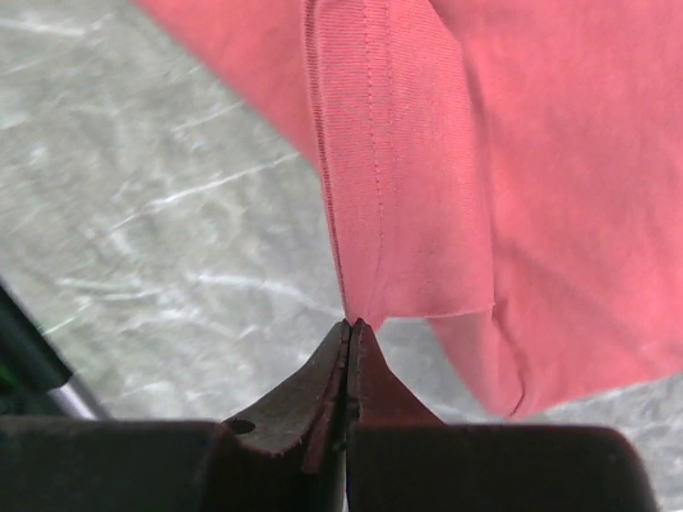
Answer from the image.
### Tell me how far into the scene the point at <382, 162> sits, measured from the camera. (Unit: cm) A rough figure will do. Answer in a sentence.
The point at <382, 162> sits 14 centimeters from the camera.

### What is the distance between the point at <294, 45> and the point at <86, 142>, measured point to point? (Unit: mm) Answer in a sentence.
The segment joining the point at <294, 45> and the point at <86, 142> has a length of 85 millimeters.

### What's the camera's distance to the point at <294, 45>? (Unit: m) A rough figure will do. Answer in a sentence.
The z-distance from the camera to the point at <294, 45> is 0.16 meters.

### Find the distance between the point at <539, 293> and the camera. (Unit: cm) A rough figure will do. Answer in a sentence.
The distance between the lens and the point at <539, 293> is 21 centimeters.

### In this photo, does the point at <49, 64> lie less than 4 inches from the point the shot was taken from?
No

